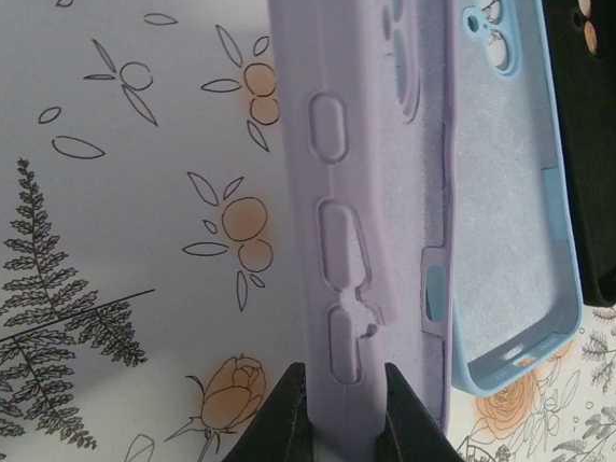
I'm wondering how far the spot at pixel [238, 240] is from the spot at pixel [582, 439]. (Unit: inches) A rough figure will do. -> 8
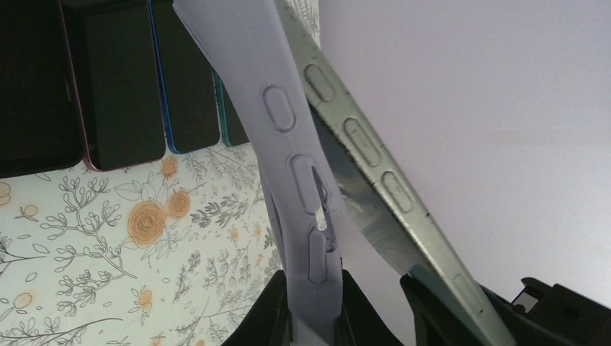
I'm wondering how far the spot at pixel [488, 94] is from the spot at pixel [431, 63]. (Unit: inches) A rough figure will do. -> 5
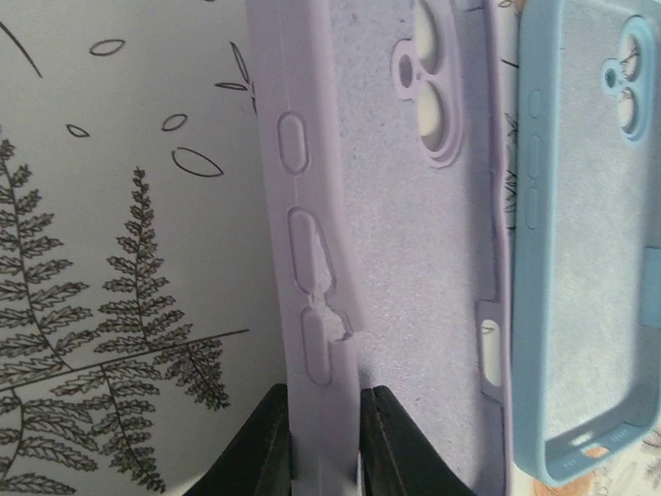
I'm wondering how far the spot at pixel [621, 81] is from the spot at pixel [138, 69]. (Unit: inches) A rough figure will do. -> 6
